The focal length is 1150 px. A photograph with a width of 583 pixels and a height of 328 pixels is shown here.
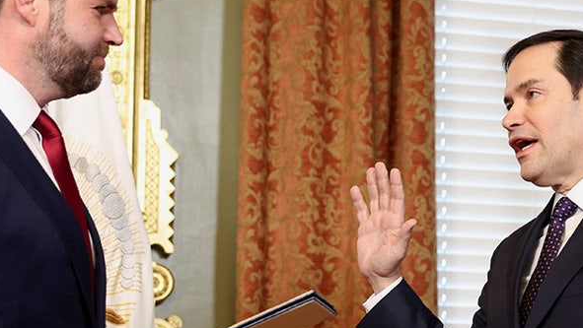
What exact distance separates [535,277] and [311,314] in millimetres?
841

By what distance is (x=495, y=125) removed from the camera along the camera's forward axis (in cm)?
495

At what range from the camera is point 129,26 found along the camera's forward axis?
4586 millimetres

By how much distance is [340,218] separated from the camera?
14.8ft

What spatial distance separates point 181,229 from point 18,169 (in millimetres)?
2274

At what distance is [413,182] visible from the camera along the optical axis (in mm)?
4542

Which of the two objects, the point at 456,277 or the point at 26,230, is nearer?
the point at 26,230

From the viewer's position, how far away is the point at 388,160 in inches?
184

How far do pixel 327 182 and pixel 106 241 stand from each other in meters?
0.98

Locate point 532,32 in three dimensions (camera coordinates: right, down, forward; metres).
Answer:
(1.06, -0.58, 5.06)

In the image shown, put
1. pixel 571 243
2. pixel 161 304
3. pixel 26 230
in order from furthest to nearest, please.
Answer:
pixel 161 304, pixel 571 243, pixel 26 230

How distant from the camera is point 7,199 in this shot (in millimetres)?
2224

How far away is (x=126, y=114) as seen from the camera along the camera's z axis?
4.52 metres

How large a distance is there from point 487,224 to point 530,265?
1776mm

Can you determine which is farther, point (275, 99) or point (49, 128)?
point (275, 99)

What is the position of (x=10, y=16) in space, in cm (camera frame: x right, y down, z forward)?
(-60, -31, 251)

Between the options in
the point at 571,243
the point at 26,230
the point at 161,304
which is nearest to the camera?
the point at 26,230

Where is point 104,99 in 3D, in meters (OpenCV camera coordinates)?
(-0.66, -0.23, 4.15)

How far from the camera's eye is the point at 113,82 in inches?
178

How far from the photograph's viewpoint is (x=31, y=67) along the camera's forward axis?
8.19 feet

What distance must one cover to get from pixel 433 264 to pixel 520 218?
0.60m

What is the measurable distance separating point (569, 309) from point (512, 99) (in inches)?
32.2

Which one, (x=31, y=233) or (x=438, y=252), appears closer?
(x=31, y=233)
